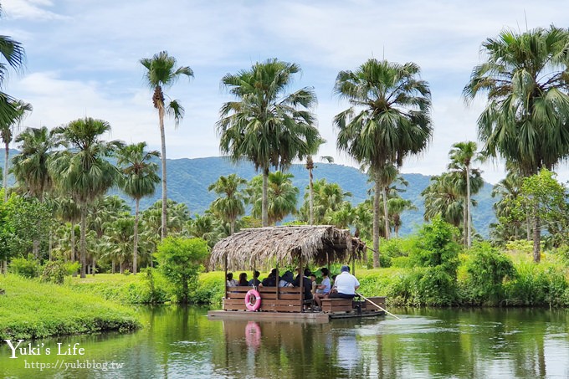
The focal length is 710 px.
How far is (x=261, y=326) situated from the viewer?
2188 cm

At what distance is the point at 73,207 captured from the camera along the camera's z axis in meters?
62.4

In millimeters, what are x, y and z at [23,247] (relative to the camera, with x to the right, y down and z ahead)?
(-12022, 2663, 32844)

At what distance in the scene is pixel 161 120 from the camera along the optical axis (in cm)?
4325

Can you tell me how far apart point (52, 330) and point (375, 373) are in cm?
1042

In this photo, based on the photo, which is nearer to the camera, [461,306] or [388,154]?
[461,306]

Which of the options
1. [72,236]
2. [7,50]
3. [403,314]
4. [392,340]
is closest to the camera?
[392,340]

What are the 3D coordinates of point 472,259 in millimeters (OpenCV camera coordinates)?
(8029, 3004, 30438)

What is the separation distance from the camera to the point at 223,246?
25453 millimetres

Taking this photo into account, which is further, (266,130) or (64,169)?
(64,169)

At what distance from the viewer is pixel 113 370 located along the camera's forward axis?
13.1m

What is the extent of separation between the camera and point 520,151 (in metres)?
32.7

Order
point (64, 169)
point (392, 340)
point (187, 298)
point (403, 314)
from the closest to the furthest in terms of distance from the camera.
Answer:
point (392, 340) → point (403, 314) → point (187, 298) → point (64, 169)

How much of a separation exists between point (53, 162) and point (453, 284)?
29.5 meters

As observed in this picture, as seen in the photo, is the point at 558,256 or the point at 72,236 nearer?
the point at 558,256

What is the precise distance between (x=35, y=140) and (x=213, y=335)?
3783 centimetres

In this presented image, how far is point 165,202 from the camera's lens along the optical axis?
44188mm

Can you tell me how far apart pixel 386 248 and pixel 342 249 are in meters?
17.6

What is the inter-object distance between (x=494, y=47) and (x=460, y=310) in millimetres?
12795

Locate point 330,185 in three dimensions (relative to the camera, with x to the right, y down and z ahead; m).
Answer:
(4.87, -0.44, 74.69)

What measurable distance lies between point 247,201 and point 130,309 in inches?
1834

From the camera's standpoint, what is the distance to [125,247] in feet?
237

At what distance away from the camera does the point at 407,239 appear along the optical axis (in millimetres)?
31906
